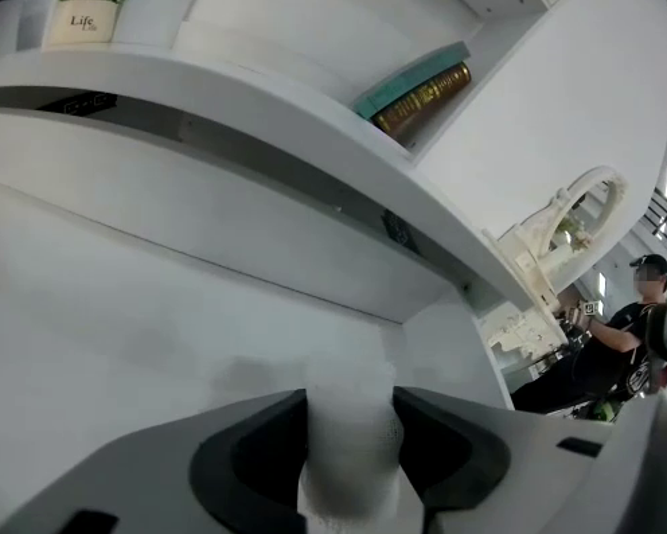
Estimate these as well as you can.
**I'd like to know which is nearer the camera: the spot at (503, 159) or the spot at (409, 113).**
spot at (409, 113)

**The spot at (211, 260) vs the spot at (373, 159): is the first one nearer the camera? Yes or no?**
No.

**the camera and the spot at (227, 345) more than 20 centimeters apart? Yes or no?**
No.

